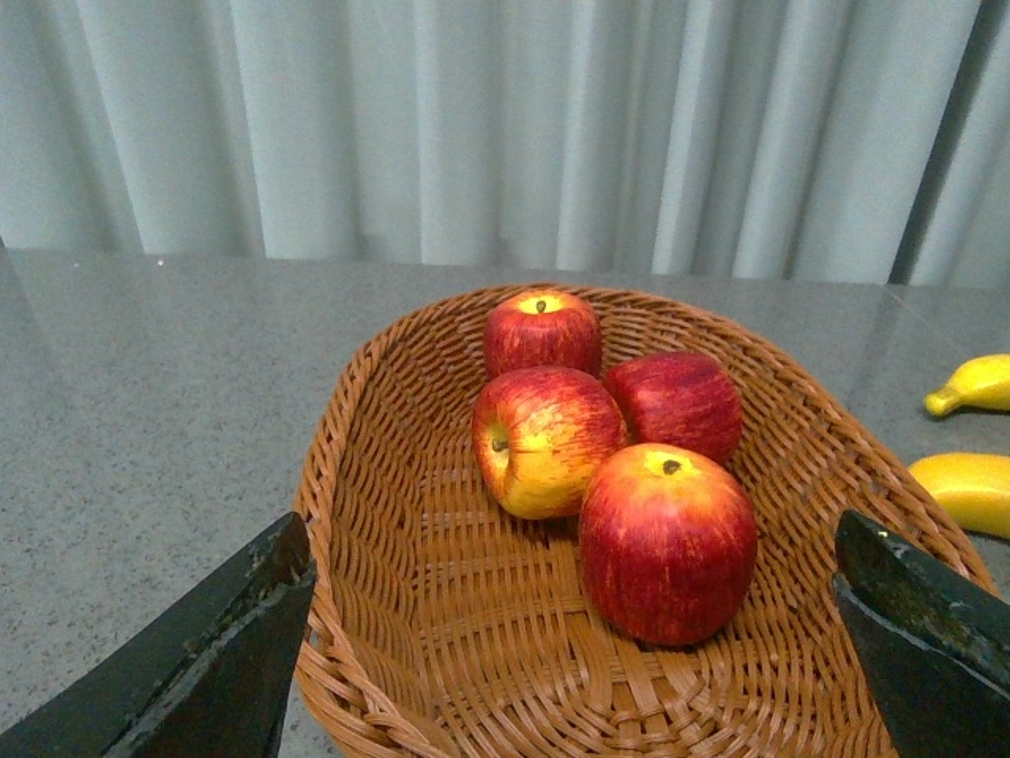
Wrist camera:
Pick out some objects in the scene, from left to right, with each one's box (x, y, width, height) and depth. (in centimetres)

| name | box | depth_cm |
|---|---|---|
| red apple | [472, 366, 155, 154] | 26.3 |
| red apple | [483, 289, 118, 90] | 34.4 |
| red apple | [579, 444, 179, 202] | 21.7 |
| red apple | [603, 351, 139, 113] | 28.8 |
| yellow banana | [909, 452, 101, 86] | 31.9 |
| yellow banana | [923, 354, 87, 63] | 41.4 |

